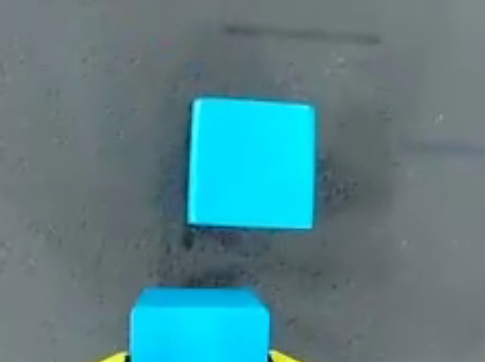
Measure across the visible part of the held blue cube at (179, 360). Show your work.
True size ≈ 2.9 cm
Edges: (130, 360), (266, 360)
Apparent size = 266 - 130 = 136 px
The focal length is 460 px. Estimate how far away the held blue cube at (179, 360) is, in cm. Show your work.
Distance from the camera = focal length · true size / apparent size = 460 · 2.9 / 136 = 9.8 cm
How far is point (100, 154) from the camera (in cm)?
13.4
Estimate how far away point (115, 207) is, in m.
0.133
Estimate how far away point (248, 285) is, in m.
0.134
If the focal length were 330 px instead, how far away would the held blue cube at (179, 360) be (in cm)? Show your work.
Distance from the camera = focal length · true size / apparent size = 330 · 2.9 / 136 = 7.0 cm
